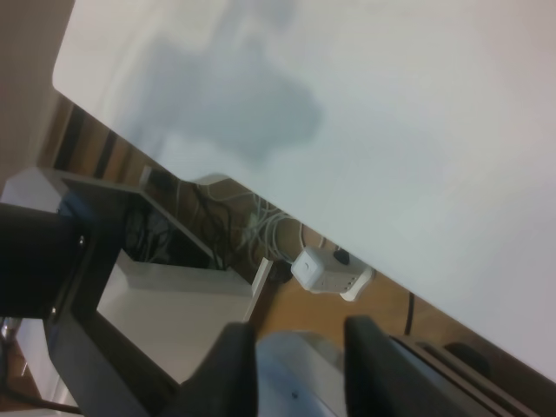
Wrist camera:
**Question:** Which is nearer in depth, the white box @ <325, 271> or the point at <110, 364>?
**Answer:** The point at <110, 364>.

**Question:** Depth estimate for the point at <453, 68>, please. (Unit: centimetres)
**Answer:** 28.8 cm.

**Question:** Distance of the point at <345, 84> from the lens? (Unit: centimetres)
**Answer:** 33.8 cm.

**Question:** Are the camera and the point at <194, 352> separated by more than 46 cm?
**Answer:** Yes.

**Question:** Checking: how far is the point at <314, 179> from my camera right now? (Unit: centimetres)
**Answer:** 33.7 cm.

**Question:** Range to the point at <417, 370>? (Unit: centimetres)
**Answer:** 9.1 cm.

